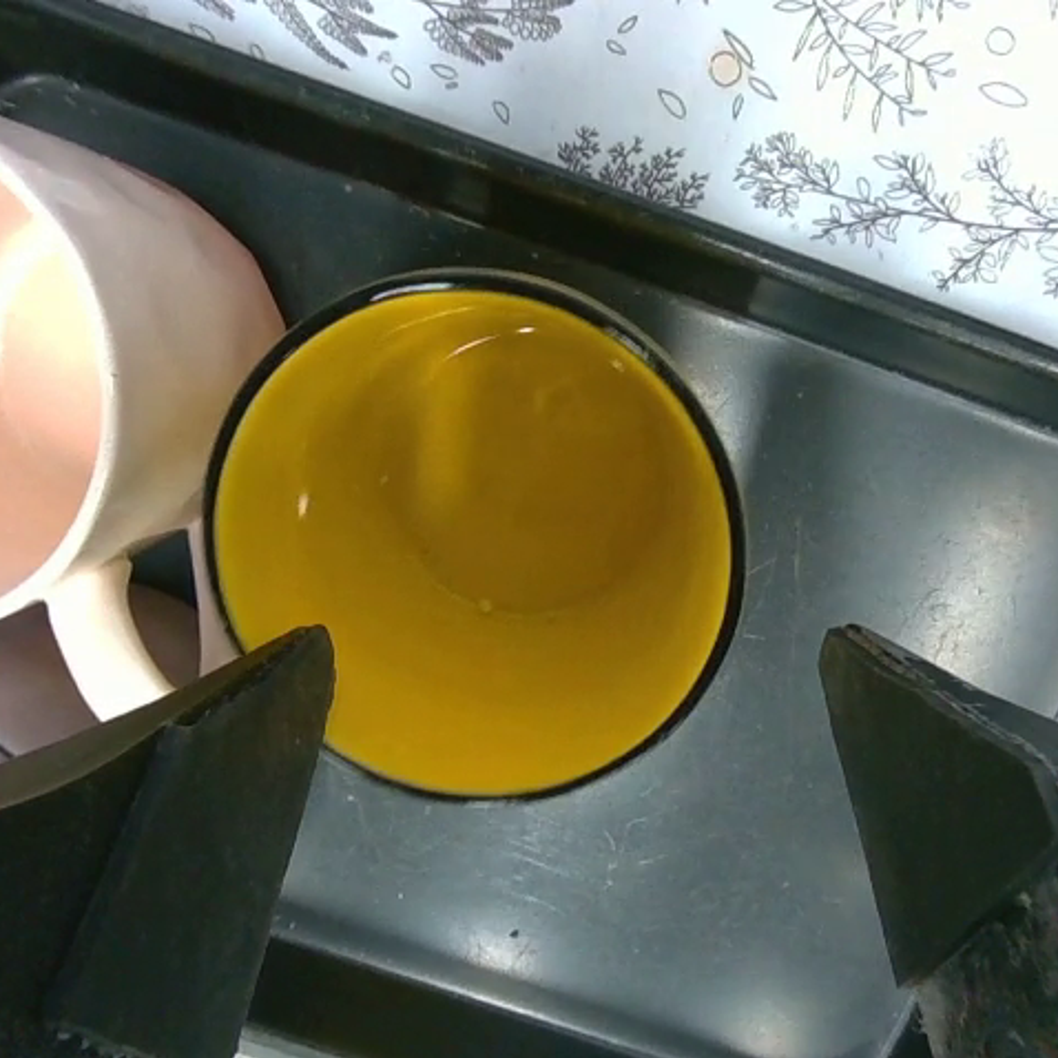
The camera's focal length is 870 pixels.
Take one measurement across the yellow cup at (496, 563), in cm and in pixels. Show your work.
Actual size ≈ 9.0 cm
Edges: (306, 344), (647, 736)
Apparent size = √((647 − 306)² + (736 − 344)²) = 520 px
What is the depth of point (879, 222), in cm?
20.5
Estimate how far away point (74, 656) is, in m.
0.151
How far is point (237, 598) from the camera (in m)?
0.155
